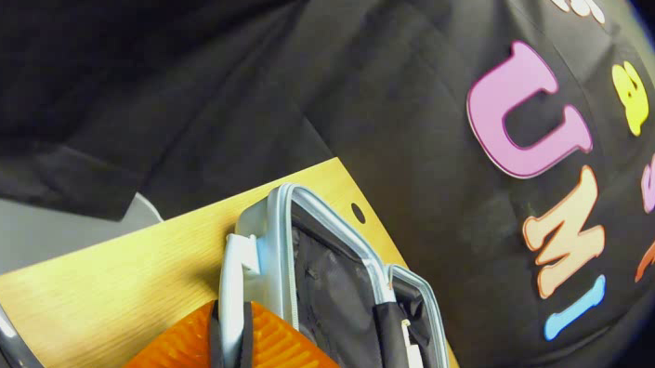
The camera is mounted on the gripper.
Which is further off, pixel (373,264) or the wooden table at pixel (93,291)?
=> pixel (373,264)
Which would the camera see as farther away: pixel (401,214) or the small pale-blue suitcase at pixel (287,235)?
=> pixel (401,214)
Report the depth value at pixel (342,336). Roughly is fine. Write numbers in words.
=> twenty-five centimetres
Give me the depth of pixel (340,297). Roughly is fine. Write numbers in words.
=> twenty-eight centimetres
